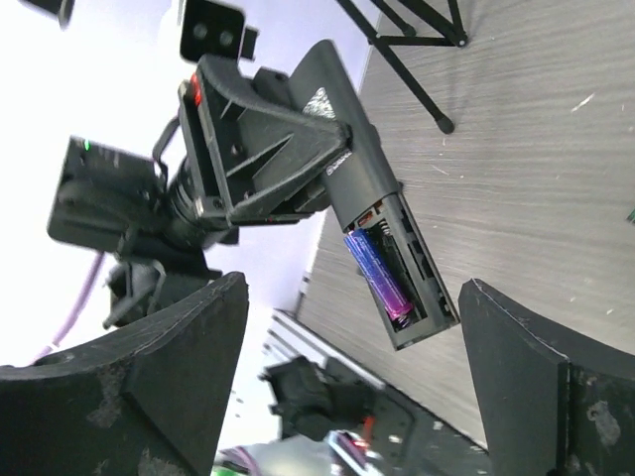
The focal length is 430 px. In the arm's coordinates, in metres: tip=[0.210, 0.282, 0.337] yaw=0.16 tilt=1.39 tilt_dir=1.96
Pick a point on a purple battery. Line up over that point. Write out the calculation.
Purple battery: at (378, 275)
Spot straight below the gripper: (432, 306)
Offset right in the image ≈ -0.019 m
Offset up in the image ≈ 0.015 m
Image right, in the arm's axes = (cos(yaw), sin(yaw)) = (cos(0.16), sin(0.16)) = (0.987, 0.159)
Image up, in the arm's axes = (-sin(yaw), cos(yaw)) = (-0.159, 0.987)
Move = offset right × image right + offset up × image up = -0.019 × (0.987, 0.159) + 0.015 × (-0.159, 0.987) = (-0.021, 0.012) m
Target = tip + move = (0.210, 0.282) + (-0.021, 0.012) = (0.189, 0.294) m
Distance to move = √((-0.021)² + 0.012²) = 0.024 m
Lined up before the move (within 0.02 m)? 0.024 ≥ 0.02, so no
